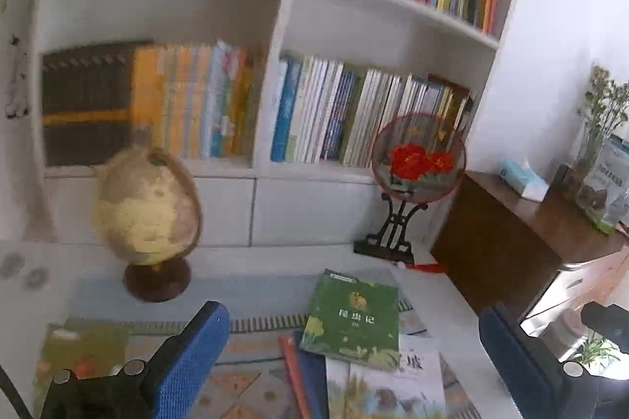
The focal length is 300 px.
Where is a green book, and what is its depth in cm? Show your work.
Position in the image: (355, 314)
Endpoints: (307, 309), (398, 330)
Apparent size = √((398 - 307)² + (330 - 309)²) = 93 px
Real size ≈ 17.0 cm
Depth = focal length × real size / apparent size = 300 × 17.0 / 93 = 54.8 cm
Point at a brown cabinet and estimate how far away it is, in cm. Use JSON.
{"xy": [512, 243], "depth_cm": 59.7}
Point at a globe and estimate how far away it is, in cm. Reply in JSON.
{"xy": [145, 209], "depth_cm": 33.8}
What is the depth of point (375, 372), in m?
0.44
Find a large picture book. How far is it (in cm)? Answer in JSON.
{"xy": [394, 400], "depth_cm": 39.9}
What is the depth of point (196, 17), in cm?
49.2
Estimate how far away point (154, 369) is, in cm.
6.3
